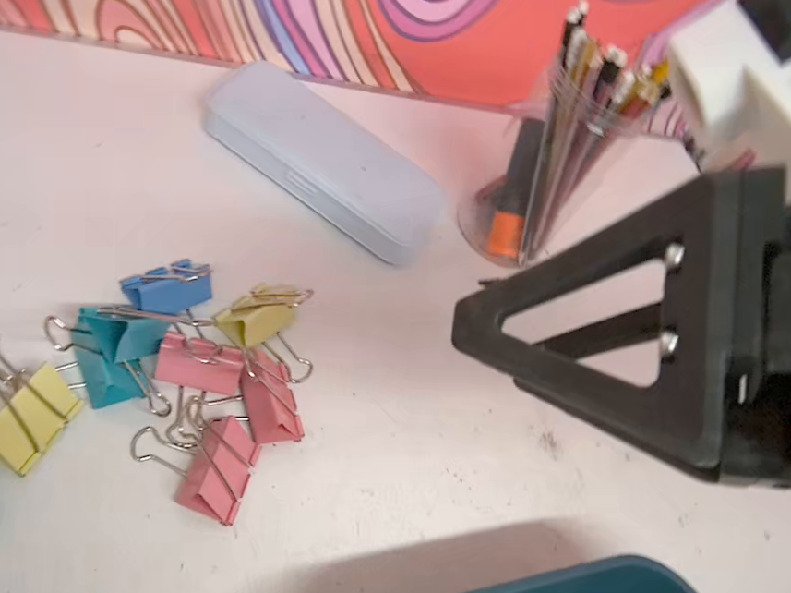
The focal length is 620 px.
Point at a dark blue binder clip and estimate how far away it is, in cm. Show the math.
Position in the image: (170, 288)
Opposite edges: (130, 302), (209, 276)
Size in pixels = √((209 − 130)² + (302 − 276)²) = 83 px
True size ≈ 5.3 cm
Depth = focal length × true size ÷ size in pixels = 620 × 5.3 ÷ 83 = 39.6 cm
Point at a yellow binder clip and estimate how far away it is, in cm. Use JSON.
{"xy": [35, 407], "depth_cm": 33.4}
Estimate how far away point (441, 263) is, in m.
0.519
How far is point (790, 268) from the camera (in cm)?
15.3
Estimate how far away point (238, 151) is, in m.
0.499
